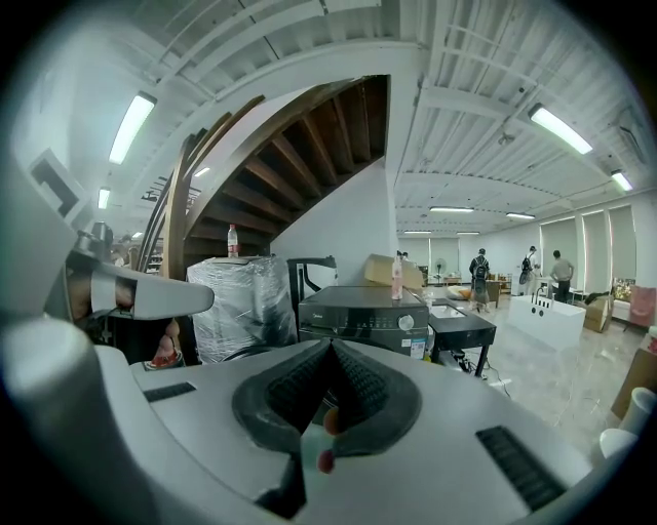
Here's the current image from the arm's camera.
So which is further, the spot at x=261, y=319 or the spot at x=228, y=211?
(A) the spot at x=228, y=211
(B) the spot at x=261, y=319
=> (A) the spot at x=228, y=211
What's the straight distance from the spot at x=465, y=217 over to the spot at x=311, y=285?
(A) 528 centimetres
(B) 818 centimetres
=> (A) 528 centimetres
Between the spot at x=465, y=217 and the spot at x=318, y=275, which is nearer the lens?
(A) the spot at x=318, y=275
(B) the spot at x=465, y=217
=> (A) the spot at x=318, y=275
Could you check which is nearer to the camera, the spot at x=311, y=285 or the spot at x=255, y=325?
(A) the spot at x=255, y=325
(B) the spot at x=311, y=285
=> (A) the spot at x=255, y=325
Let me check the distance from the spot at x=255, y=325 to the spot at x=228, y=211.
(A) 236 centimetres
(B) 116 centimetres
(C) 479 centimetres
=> (B) 116 centimetres
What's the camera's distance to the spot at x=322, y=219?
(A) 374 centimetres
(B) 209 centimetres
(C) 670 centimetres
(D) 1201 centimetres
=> (B) 209 centimetres
